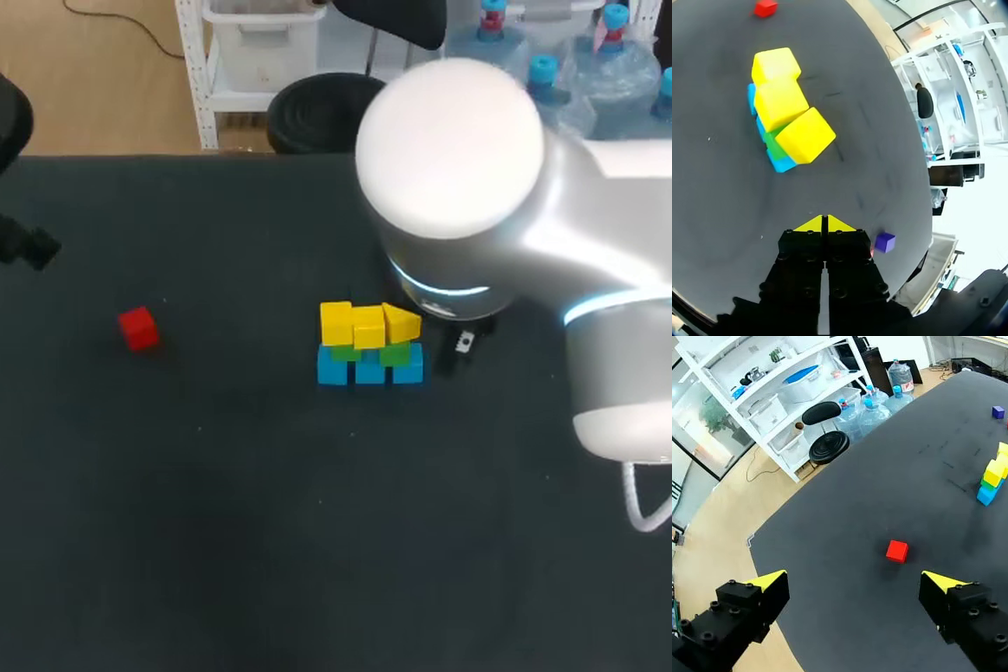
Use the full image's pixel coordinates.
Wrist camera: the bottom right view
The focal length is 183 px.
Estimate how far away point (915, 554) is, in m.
0.313
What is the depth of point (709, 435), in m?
2.155
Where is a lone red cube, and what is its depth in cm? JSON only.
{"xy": [896, 550], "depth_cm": 30.1}
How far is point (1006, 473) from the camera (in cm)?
23.5
